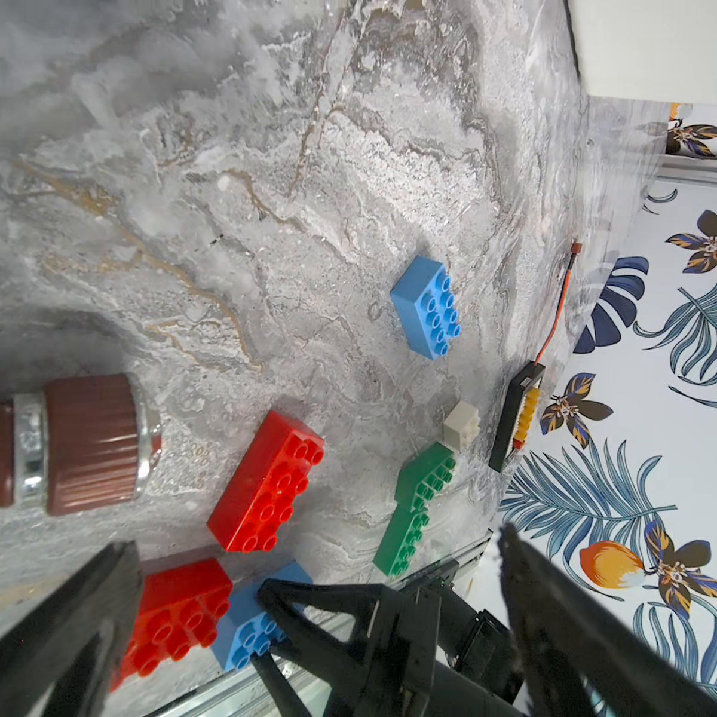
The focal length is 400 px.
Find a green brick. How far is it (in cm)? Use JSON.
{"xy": [427, 474], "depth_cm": 35.6}
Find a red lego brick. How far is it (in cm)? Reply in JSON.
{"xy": [288, 449], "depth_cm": 19.8}
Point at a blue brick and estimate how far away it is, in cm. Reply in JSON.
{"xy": [423, 297], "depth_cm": 23.7}
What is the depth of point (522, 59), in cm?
25.8
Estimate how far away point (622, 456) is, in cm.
70.9
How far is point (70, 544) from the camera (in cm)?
15.4
